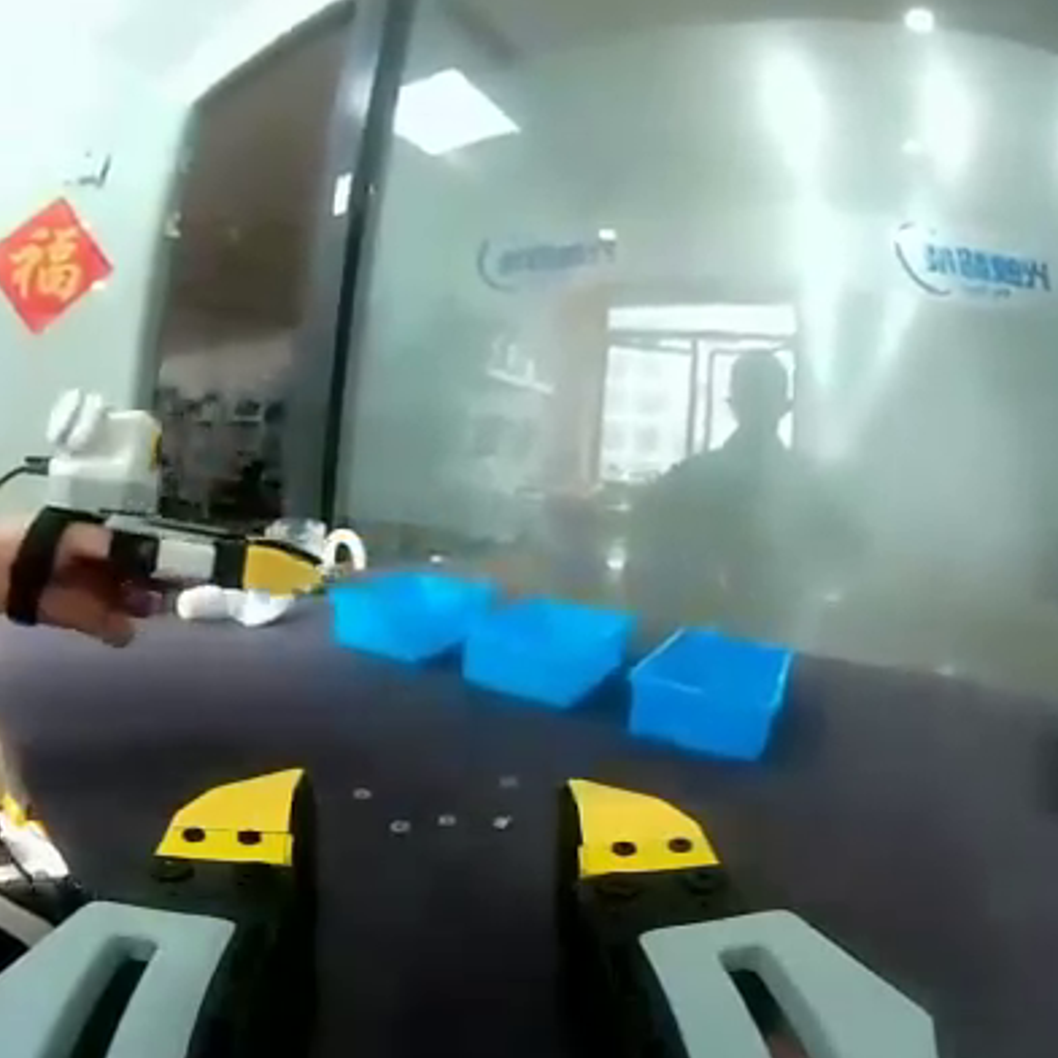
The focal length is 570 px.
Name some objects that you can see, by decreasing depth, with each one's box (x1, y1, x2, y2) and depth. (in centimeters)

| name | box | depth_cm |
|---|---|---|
| blue plastic bin | [329, 572, 497, 664] | 54.2 |
| blue plastic bin | [464, 599, 632, 707] | 45.8 |
| blue plastic bin | [629, 629, 794, 761] | 37.4 |

